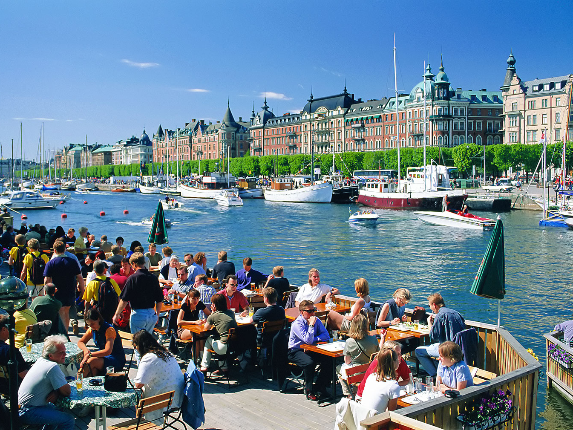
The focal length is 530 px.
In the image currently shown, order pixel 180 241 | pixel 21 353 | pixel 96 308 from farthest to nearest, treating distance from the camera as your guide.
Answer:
pixel 180 241 → pixel 96 308 → pixel 21 353

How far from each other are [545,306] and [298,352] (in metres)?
13.1

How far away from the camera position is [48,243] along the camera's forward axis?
15725mm

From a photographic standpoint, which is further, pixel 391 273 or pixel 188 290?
pixel 391 273

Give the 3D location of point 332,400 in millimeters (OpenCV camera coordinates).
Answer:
(612, 2443, 6942)

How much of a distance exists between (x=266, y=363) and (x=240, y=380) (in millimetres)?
547

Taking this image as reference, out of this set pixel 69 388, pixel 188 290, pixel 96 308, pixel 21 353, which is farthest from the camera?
pixel 188 290

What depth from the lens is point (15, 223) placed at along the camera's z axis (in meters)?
50.5

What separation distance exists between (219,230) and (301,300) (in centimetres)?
3343

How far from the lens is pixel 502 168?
7973 centimetres

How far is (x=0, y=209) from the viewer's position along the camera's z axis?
31.1m

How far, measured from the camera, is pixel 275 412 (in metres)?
6.56

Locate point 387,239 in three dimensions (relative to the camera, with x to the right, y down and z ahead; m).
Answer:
(6.77, 1.66, 35.36)

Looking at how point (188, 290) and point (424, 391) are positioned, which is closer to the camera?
point (424, 391)

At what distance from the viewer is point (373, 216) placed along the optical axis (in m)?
43.5

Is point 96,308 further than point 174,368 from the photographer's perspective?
Yes

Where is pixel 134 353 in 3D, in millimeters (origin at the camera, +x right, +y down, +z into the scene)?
(-2461, 2254, 8522)

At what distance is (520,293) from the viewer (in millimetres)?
19215

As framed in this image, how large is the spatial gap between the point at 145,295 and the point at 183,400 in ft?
8.26

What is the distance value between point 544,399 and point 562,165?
177ft

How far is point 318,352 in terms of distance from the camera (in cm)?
700

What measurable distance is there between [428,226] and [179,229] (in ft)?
66.3

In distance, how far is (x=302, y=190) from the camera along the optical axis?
73.5 m
